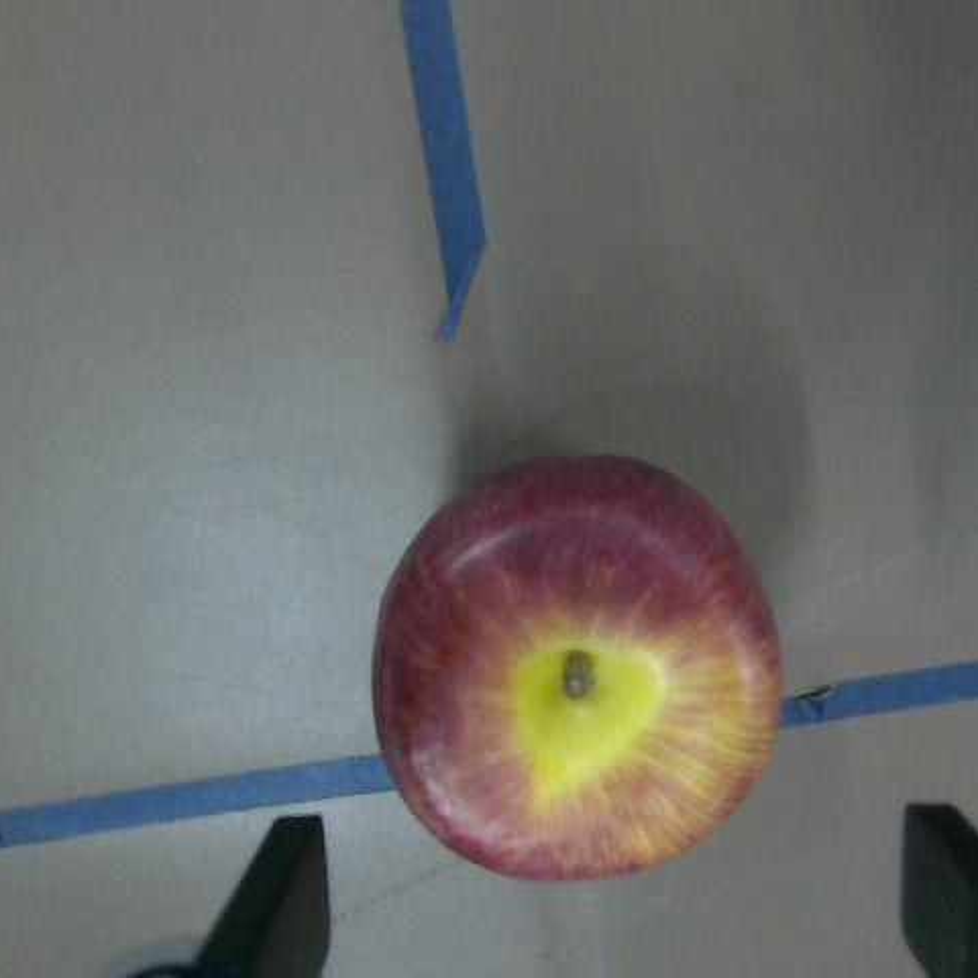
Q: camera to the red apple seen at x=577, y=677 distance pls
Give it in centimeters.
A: 15.4
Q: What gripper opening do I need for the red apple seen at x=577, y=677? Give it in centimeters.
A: 6.8
